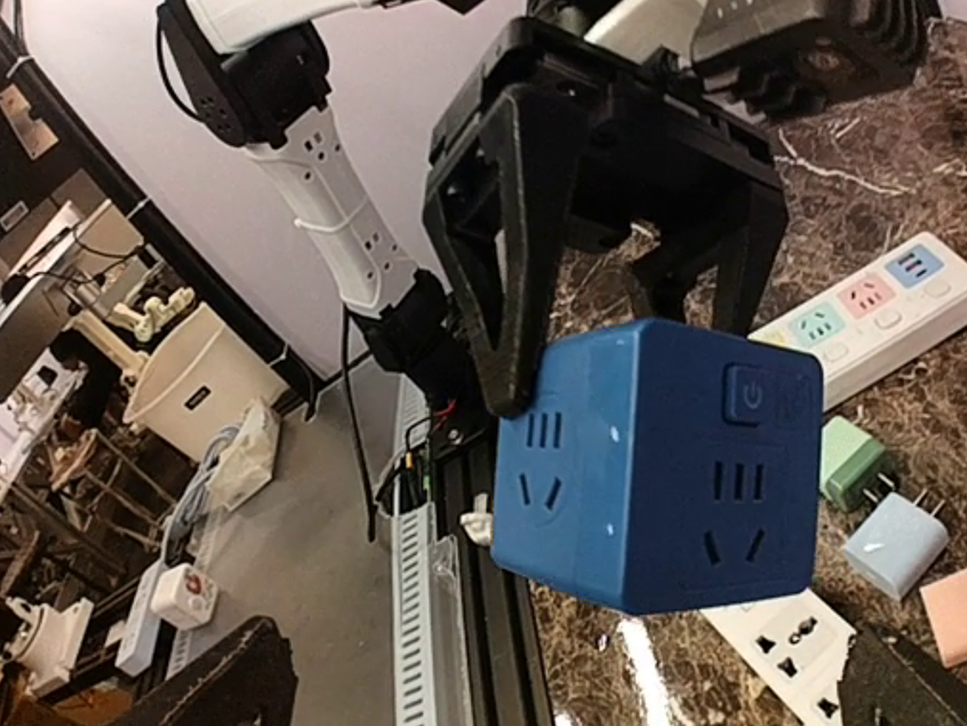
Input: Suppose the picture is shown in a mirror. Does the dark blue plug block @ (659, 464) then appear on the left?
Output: yes
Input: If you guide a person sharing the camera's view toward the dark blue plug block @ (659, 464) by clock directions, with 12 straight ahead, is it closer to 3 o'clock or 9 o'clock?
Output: 3 o'clock
